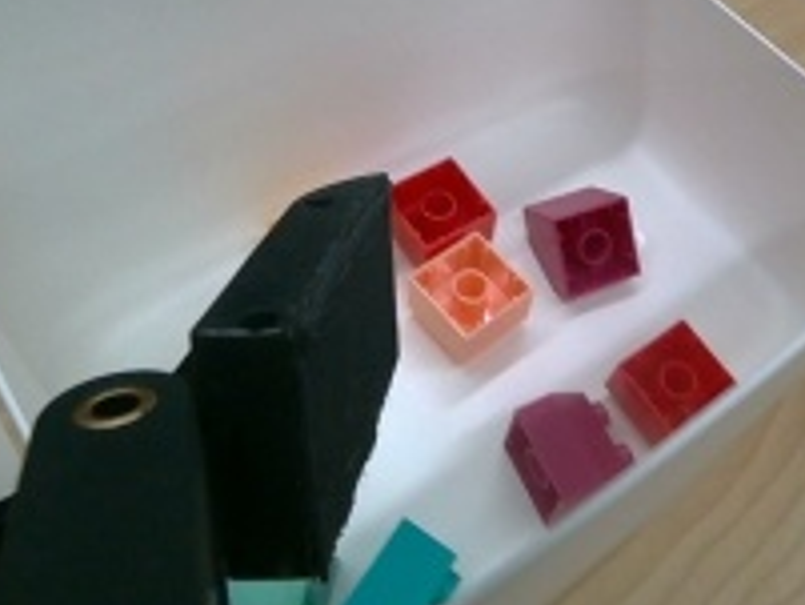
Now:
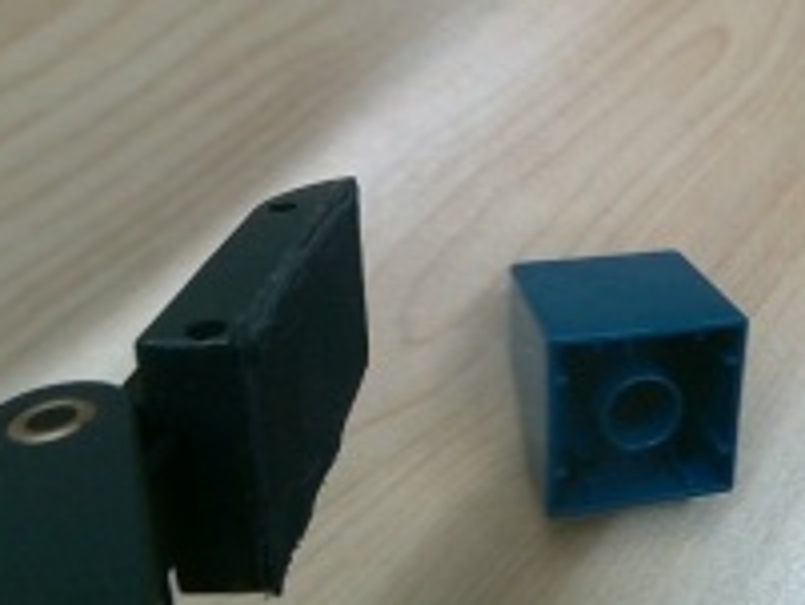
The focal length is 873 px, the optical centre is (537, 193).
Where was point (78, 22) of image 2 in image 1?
[666, 577]
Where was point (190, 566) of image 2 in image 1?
on the gripper
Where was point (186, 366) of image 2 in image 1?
on the gripper
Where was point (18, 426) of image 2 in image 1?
on the gripper
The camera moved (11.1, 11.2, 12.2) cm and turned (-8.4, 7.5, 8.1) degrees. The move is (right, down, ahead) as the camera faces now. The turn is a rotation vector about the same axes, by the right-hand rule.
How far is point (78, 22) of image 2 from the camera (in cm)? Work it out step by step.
In image 1: (666, 577)
Lens distortion: small
Without the rotation = (666, 577) rotated by (8.4, -7.5, -8.1) degrees = (588, 416)
Parallax in x = 588 - 78 = 510 px
Pixels from centre = 588 - 537 = 51 px
Depth = (focal length × move right - pixels from centre × move ahead) / parallax = (873 × 11.1 - 51 × 12.2) / 510 = (9690.3 - 622.2) / 510 = 9068.1 / 510 = 17.8 cm
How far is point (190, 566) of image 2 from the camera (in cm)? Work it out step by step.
In image 1: it moves with the camera, so can't triangulate
Depth by eye ≈ 7.3 cm
